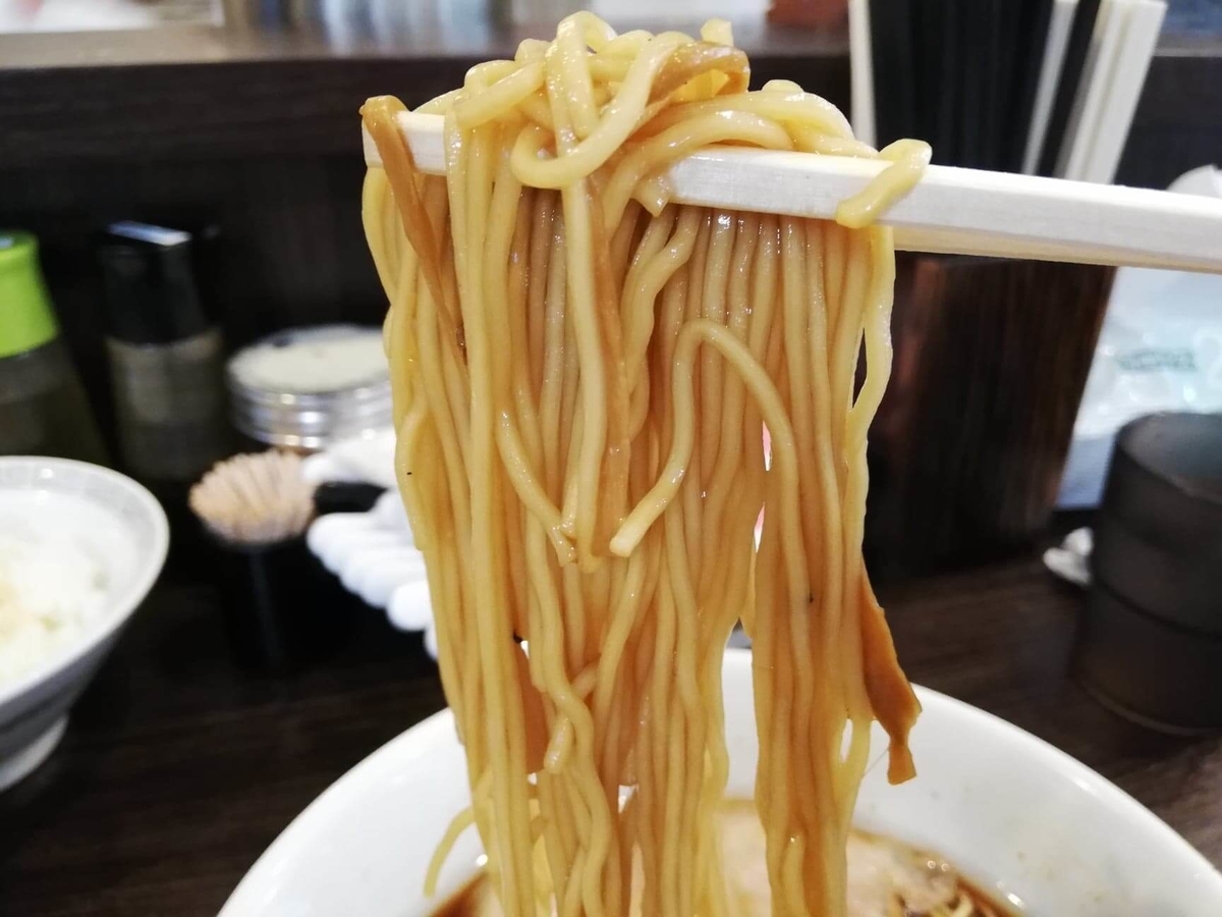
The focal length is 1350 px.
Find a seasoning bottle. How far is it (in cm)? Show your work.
Position in the image: (161, 355)
Endpoints: (140, 222), (183, 479)
Apparent size = √((183 - 140)² + (479 - 222)²) = 261 px
True size ≈ 13.5 cm
Distance = focal length · true size / apparent size = 1350 · 13.5 / 261 = 69.8 cm
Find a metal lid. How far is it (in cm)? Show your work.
Position in the image: (311, 386)
Endpoints: (232, 397), (389, 374)
Apparent size = √((389 - 232)² + (397 - 374)²) = 159 px
True size ≈ 8.3 cm
Distance = focal length · true size / apparent size = 1350 · 8.3 / 159 = 70.5 cm
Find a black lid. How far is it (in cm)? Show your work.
Position in the image: (151, 283)
Endpoints: (126, 222), (172, 340)
Apparent size = √((172 - 126)² + (340 - 222)²) = 127 px
True size ≈ 6.3 cm
Distance = focal length · true size / apparent size = 1350 · 6.3 / 127 = 67.0 cm
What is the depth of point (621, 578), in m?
0.461
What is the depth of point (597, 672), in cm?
46.8
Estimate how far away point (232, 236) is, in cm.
74.9
